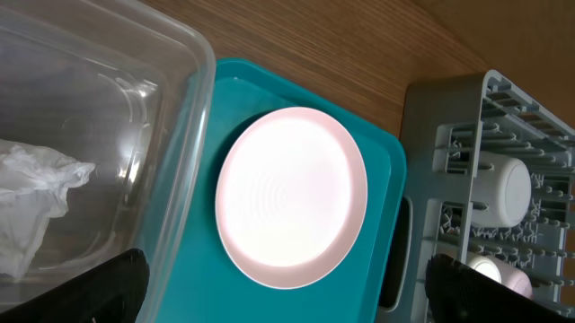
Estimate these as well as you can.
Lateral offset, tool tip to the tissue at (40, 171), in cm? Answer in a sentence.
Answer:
Lining my fingers up with the tissue at (40, 171) takes a sideways move of 14.2 centimeters left.
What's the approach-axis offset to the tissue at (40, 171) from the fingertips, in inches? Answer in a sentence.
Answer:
The approach-axis offset between the TCP and the tissue at (40, 171) is 3.0 inches.
